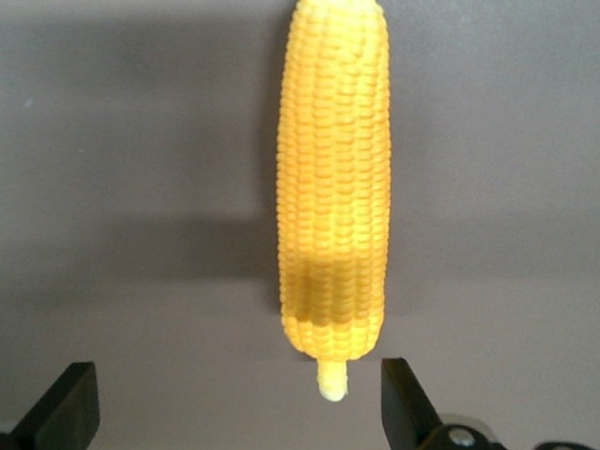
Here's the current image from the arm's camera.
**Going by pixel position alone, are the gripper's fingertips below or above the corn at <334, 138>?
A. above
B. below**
B

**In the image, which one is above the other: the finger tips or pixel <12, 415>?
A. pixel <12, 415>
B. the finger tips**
B

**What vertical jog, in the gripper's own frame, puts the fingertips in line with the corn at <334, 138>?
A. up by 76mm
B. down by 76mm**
A

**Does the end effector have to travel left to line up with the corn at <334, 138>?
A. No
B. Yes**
A

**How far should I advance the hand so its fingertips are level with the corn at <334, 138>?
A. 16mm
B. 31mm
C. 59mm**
B

